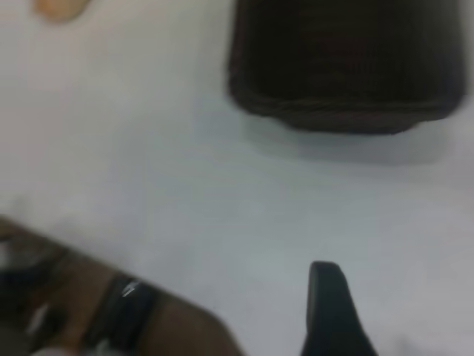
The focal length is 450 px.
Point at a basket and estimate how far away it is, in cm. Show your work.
Position in the image: (341, 111)
Endpoints: (227, 67), (465, 67)
Span in pixels = 465 - 227 = 238 px
Physical span ≈ 18.7 cm
Depth = focal length * physical span / span in pixels = 450 * 18.7 / 238 = 35.4 cm
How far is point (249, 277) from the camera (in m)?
0.425
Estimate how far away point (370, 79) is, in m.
0.456
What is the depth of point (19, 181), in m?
0.515
